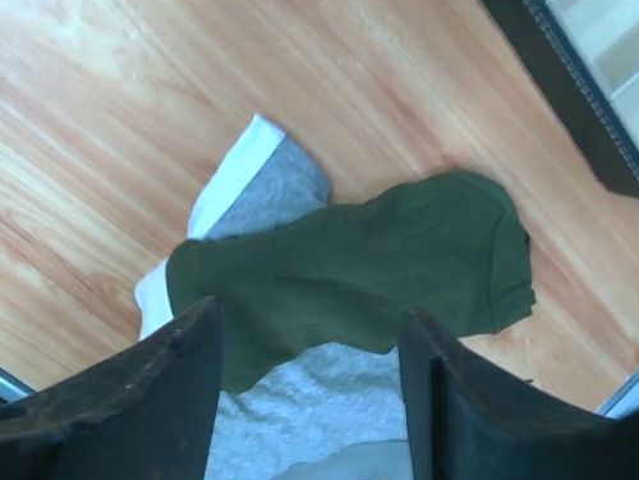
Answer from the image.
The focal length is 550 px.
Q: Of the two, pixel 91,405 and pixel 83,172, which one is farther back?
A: Pixel 83,172.
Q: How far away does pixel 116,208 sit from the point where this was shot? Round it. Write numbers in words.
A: Thirty centimetres.
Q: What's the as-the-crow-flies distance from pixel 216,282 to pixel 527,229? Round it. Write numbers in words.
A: Nineteen centimetres.
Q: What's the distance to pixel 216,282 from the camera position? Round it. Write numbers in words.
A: Twenty-seven centimetres.
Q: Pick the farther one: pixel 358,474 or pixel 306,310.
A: Pixel 358,474.
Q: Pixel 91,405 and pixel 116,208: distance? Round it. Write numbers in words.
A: Twenty-three centimetres.
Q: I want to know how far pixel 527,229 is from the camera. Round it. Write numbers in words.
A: Thirty-three centimetres.
